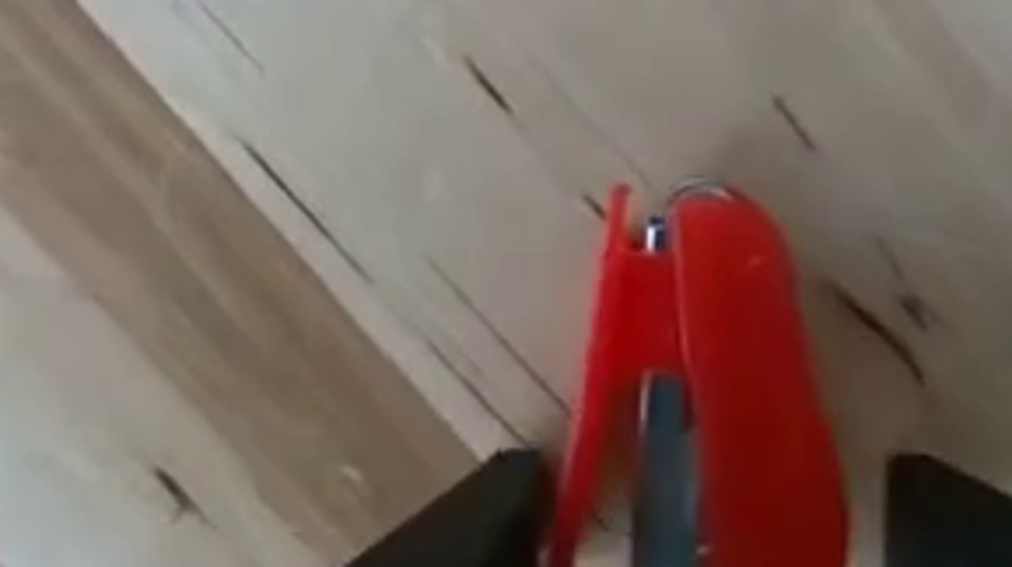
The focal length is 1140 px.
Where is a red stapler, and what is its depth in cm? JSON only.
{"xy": [695, 362], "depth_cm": 9.5}
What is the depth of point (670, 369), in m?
0.100
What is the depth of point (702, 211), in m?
0.099
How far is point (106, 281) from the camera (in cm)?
11.4
